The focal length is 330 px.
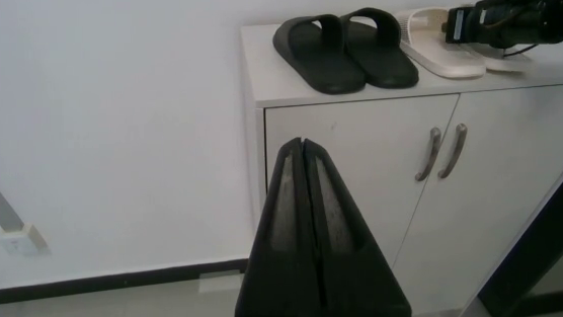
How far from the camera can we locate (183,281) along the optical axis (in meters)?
1.087

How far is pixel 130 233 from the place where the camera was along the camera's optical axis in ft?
3.058

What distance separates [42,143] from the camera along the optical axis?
71.2 cm

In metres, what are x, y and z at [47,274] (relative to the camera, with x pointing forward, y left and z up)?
(0.978, 0.713, -0.354)

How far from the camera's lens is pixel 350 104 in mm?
424

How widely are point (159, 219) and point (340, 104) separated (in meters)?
0.688

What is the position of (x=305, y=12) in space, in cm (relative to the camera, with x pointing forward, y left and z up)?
(65.4, -4.6, 28.6)

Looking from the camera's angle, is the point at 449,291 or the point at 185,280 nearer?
the point at 449,291

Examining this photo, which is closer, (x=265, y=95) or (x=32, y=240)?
(x=265, y=95)

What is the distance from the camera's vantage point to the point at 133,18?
23.66 inches

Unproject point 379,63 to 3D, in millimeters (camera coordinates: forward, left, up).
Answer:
(454, -132, 129)

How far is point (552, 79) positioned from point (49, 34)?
82.0 cm

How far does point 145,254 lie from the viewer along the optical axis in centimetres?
100.0

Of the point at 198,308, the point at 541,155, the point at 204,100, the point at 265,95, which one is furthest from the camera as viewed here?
the point at 198,308

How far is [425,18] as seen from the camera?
0.537 metres

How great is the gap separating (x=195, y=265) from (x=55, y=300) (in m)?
0.454

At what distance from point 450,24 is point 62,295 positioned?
126.0cm

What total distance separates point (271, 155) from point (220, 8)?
13.75 inches

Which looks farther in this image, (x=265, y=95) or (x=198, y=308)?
(x=198, y=308)

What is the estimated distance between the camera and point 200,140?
780 mm

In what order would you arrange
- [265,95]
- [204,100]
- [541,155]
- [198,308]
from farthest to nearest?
[198,308]
[204,100]
[541,155]
[265,95]

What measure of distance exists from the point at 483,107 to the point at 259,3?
1.397 ft

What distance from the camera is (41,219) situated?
2.761ft
